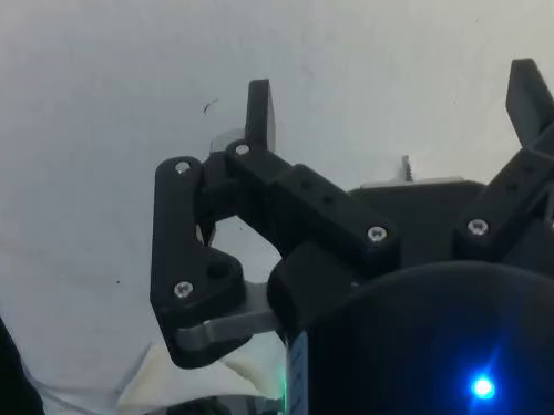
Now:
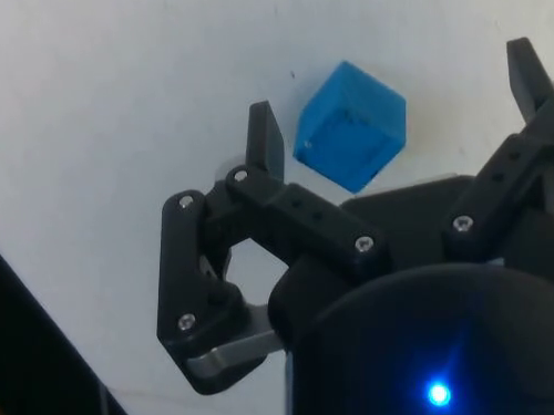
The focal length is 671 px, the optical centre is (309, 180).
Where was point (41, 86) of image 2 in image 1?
out of view
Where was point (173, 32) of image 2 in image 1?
out of view
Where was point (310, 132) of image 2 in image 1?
out of view
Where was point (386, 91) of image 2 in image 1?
out of view
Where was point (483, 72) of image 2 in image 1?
out of view
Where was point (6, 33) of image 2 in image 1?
out of view
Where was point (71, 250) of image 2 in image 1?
out of view
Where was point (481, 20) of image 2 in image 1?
out of view
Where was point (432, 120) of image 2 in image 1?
out of view
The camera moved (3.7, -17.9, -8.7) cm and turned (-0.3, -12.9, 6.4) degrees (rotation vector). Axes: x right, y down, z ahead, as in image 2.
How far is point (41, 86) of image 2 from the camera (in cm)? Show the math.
Same point in image 1: out of view, so can't triangulate
Estimated depth ≈ 45.3 cm
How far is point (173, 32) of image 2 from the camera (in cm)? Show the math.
Same point in image 1: out of view, so can't triangulate
Estimated depth ≈ 41.8 cm
